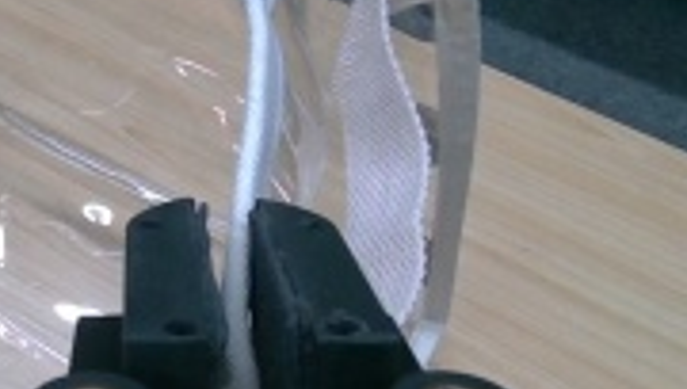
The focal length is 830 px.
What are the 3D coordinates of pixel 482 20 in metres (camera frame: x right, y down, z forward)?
(0.272, -0.356, 1.814)

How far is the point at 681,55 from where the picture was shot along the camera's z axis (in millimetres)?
1899

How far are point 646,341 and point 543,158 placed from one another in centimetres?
11.4

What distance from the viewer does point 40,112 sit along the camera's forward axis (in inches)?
15.56

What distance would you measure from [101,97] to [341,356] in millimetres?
366

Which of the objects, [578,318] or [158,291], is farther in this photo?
[578,318]

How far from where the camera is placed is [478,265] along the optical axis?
40.9 cm

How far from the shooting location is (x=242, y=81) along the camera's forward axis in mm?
455

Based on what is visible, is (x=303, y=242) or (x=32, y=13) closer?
(x=303, y=242)

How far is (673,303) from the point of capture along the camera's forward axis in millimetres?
427

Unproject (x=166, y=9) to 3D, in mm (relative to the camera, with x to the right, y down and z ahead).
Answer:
(-104, -109, 480)

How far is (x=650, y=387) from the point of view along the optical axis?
1.270 ft

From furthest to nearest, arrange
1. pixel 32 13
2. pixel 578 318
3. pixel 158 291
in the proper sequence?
pixel 32 13
pixel 578 318
pixel 158 291

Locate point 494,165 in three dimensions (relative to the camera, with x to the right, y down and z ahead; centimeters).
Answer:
(7.5, -1.5, 46.2)

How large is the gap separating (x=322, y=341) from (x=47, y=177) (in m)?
0.323

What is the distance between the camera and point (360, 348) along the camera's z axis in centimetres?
7.7

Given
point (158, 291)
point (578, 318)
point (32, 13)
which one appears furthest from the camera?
point (32, 13)

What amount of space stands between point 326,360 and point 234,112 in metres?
0.368

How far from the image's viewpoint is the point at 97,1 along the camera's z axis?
1.537ft

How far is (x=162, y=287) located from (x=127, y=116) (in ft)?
1.124

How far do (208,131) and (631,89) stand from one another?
1.487 m

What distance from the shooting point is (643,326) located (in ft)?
1.348
